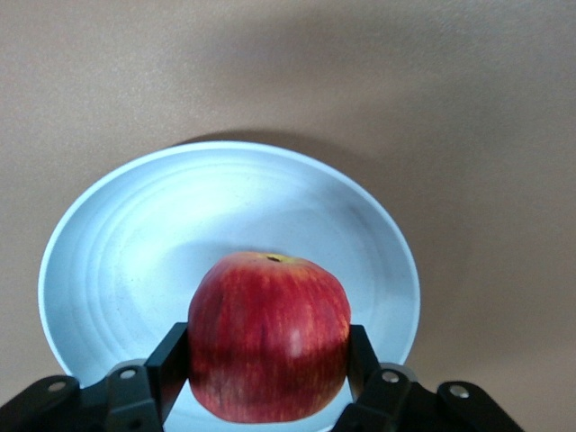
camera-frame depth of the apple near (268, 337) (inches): 5
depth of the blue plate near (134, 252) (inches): 7
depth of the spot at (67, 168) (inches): 7
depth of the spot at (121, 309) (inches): 8
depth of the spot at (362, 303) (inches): 8
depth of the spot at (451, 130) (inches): 7
